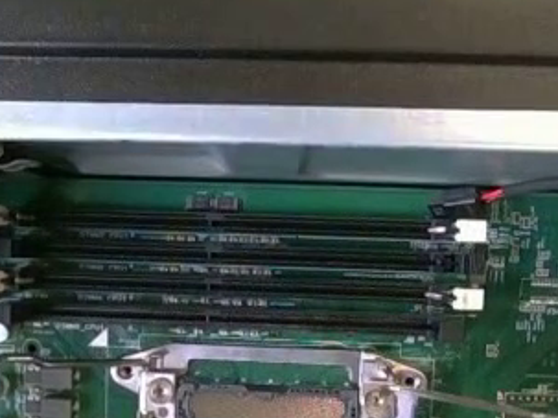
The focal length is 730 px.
Determine whether the surface at <120, 2> is positioned farther from the camera than the surface at <10, 350>. (yes/no)
Answer: no
Camera-to-surface at <383, 348> range?
Answer: 23.5 cm
Looking at this photo, is the surface at <137, 354> farther from the camera than the surface at <328, 122>? (yes/no)
Answer: yes
what depth is the surface at <310, 363> at
Answer: 23.3 cm
how far is the surface at <383, 348> from the surface at <120, 2> in real life
Answer: 17.2 cm
Please tell me the depth of the surface at <196, 113> as seen from the camera.
Answer: 8.6 cm
